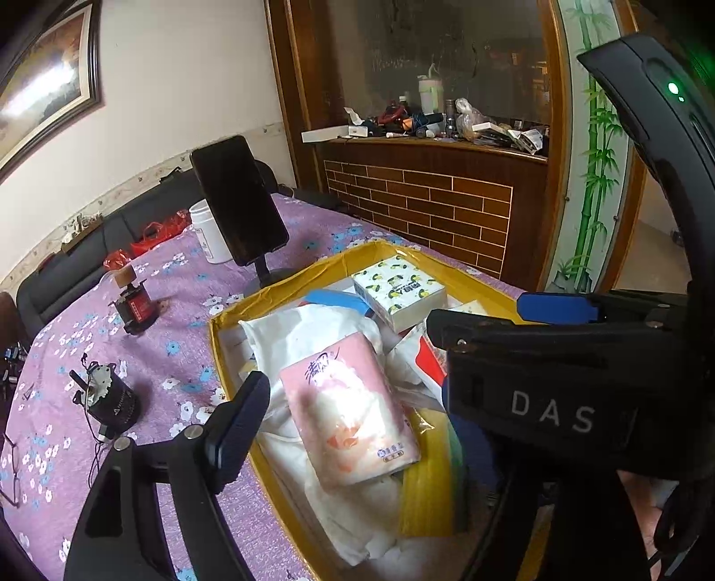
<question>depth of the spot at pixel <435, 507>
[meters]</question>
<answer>0.107</answer>
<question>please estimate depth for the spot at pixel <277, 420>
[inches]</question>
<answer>7.9</answer>
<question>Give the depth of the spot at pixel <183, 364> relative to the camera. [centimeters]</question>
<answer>25.9</answer>
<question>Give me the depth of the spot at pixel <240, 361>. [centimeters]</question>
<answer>25.3</answer>
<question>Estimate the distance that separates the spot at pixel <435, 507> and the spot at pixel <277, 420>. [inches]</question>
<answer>5.5</answer>
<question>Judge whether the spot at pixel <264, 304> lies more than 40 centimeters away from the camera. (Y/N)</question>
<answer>N</answer>
